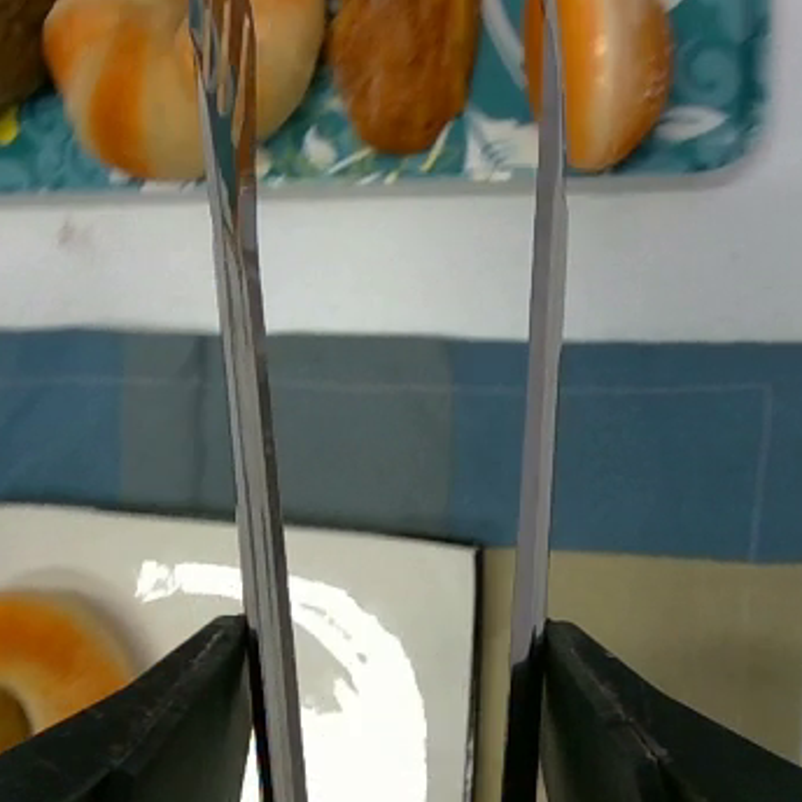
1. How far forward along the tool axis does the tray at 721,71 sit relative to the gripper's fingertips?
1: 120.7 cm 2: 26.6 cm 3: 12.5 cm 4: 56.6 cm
2
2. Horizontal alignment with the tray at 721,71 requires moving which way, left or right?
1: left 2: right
2
